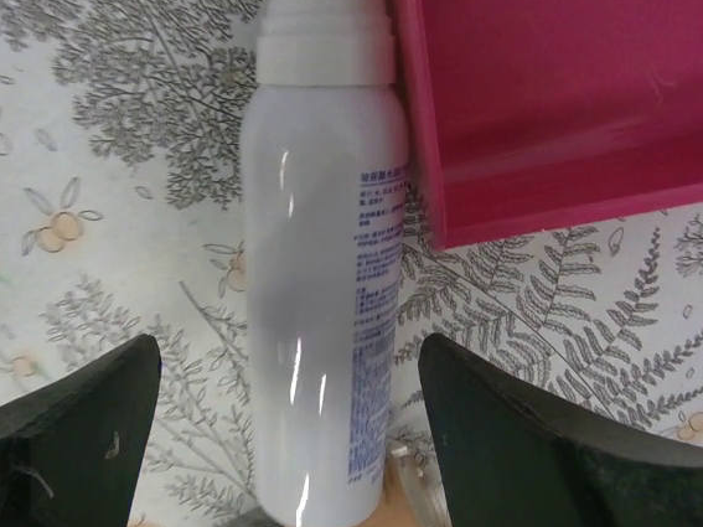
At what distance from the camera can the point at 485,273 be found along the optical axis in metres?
0.184

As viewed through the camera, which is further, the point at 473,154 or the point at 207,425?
the point at 207,425

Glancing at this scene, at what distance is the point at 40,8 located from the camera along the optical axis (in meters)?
0.142

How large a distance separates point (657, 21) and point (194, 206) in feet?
0.455

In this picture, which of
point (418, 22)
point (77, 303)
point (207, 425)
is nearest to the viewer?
point (418, 22)

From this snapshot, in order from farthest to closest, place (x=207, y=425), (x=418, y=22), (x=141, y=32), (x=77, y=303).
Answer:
(x=207, y=425) → (x=77, y=303) → (x=141, y=32) → (x=418, y=22)

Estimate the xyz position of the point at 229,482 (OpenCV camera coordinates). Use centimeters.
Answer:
(-4.9, 8.8, 20.8)

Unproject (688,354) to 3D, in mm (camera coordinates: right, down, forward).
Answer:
(119, 32, 203)

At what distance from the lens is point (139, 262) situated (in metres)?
0.171

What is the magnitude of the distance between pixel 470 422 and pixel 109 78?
13.4 cm

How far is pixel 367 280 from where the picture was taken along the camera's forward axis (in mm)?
136

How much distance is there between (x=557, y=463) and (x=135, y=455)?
0.092 meters

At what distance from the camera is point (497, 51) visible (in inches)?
5.98

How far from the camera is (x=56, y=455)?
7.9 cm

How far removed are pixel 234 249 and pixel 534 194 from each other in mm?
91

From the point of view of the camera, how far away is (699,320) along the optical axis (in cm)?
19.8

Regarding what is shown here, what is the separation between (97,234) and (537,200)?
5.18 inches

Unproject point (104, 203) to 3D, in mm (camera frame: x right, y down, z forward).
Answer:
(-79, -19, 163)

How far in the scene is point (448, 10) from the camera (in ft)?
0.484

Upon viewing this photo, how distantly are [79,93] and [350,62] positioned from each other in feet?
0.279

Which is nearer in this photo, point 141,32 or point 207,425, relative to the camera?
point 141,32

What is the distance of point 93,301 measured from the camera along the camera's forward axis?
17.5 centimetres

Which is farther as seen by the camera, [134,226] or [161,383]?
[161,383]
